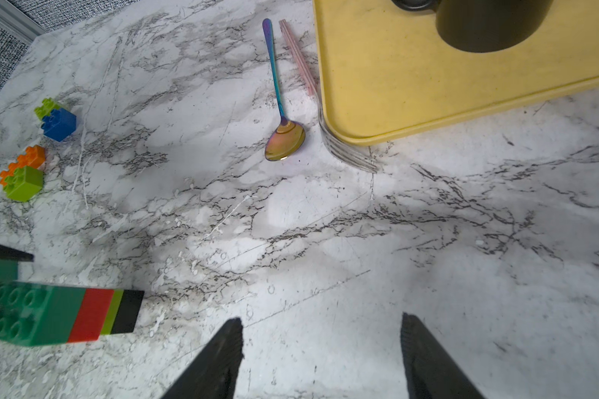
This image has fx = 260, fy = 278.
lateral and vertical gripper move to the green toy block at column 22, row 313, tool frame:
Left: 18cm, down: 4cm.
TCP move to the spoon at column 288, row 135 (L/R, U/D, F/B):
Left: 3cm, up: 3cm, forward: 16cm.
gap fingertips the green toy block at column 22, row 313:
19cm.
